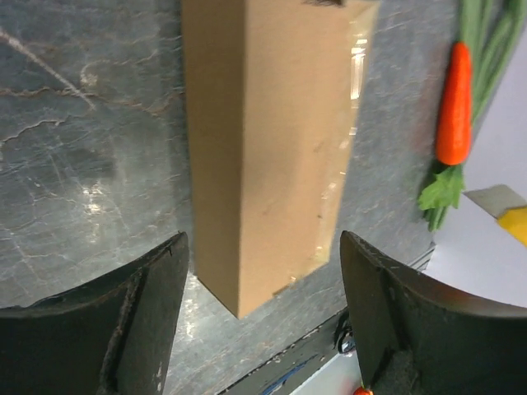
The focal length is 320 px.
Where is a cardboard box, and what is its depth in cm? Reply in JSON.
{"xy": [275, 66], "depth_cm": 14.0}
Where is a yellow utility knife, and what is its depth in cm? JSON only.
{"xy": [498, 201], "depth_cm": 16.2}
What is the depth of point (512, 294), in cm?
68.4
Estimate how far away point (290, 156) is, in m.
0.173
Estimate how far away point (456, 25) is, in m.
0.365
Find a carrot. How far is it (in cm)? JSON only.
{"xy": [453, 141], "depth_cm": 44.2}
